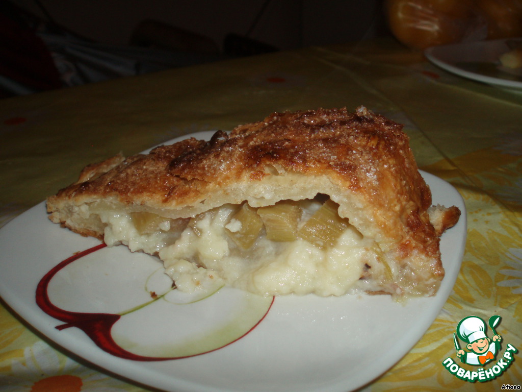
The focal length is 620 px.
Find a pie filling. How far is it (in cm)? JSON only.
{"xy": [259, 248], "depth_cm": 21.5}
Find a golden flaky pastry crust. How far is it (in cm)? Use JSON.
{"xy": [276, 175], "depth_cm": 19.8}
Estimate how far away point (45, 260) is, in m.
0.21
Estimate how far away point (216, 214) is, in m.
0.22
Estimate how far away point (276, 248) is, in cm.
21.2
